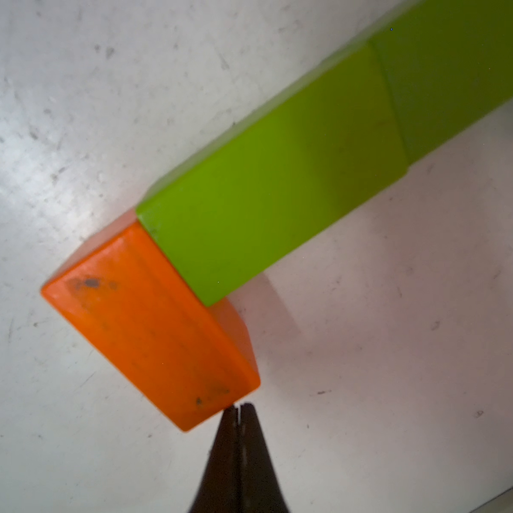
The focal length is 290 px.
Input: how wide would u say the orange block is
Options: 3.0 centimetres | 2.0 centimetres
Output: 3.0 centimetres
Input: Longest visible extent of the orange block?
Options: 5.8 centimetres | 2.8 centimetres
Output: 5.8 centimetres
